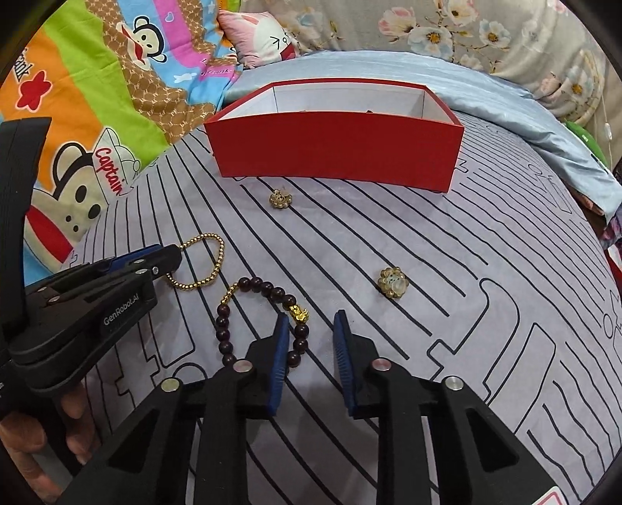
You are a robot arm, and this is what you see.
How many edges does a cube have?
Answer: A cube has twelve edges.
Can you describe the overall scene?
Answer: Two beaded bracelets and two small gold-coloured ornaments lie on a grey fabric surface with dark stripes, in front of an open red box with a white interior. Black gripper parts reach in from the bottom and left, with a hand partly visible at the lower left. Colourful cartoon-print fabric and a floral fabric are in the background.
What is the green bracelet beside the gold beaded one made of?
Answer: The bracelet beside the gold one isn't green; it is made of dark brown beads with a gold-coloured charm.
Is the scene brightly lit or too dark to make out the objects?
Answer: The scene is brightly lit, and the objects are easy to make out.
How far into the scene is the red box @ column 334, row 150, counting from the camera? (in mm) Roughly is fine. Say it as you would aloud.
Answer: One hundred eighty-four millimetres
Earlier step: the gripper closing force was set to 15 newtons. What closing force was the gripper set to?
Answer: 15 newtons
